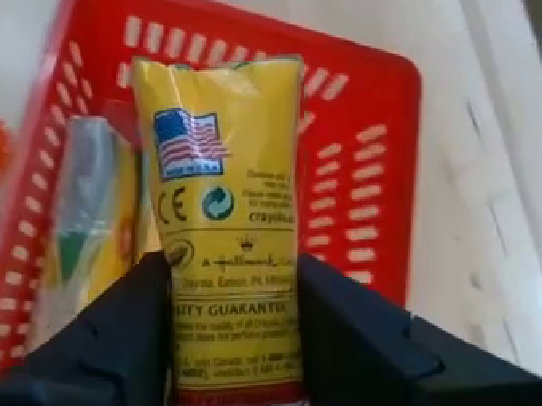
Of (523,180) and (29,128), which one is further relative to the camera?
(523,180)

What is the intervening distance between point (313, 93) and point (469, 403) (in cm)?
14.1

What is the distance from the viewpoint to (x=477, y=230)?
23.0cm

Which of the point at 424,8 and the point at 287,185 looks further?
the point at 424,8

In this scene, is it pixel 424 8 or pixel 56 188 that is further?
pixel 424 8

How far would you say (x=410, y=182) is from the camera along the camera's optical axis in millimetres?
158

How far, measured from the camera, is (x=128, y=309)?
0.247 ft

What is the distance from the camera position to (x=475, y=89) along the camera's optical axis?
0.802ft

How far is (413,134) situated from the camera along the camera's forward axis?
0.532 feet

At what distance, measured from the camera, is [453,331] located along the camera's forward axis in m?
0.217

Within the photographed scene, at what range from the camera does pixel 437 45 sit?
9.57 inches

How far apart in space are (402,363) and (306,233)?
12.6 cm

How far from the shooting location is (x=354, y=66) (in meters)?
0.170

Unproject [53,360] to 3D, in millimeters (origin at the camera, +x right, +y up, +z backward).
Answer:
(-26, -19, -59)

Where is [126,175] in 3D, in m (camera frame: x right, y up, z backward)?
(-0.043, 0.008, -0.150)

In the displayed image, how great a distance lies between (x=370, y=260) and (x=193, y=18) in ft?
0.295

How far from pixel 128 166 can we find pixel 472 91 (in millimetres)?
165

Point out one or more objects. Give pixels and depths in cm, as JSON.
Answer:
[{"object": "yellow crayon box", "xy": [228, 214], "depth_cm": 8.9}, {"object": "red basket", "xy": [369, 166], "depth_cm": 17.5}]
